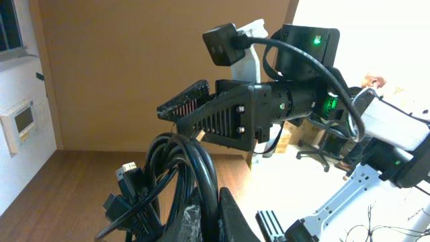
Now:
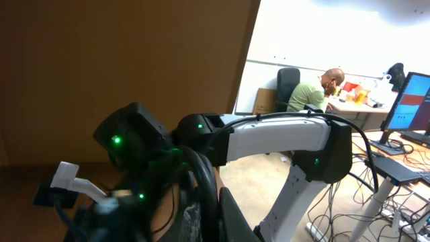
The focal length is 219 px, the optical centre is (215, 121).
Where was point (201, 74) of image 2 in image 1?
hidden
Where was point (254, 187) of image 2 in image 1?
[284, 191]
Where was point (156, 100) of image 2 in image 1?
hidden
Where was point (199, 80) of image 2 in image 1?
hidden
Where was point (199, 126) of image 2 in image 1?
moved
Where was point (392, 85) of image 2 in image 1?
out of view
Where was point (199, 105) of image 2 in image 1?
hidden
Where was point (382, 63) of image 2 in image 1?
out of view
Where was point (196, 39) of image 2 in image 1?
hidden
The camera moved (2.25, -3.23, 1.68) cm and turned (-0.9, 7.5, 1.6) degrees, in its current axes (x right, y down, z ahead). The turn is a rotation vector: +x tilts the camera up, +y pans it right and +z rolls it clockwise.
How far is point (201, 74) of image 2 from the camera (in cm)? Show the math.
Same point in image 1: hidden, so can't triangulate
Estimated depth ~ 85.4 cm
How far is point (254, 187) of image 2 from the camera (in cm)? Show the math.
Same point in image 1: (284, 191)
Lens distortion: small
With the camera's turn undone = (284, 191) rotated by (0.9, -7.5, -1.6) degrees = (255, 184)
Disparity in y = 184 - 187 = -3 px, too small to triangulate
Estimated depth ~ 229.1 cm
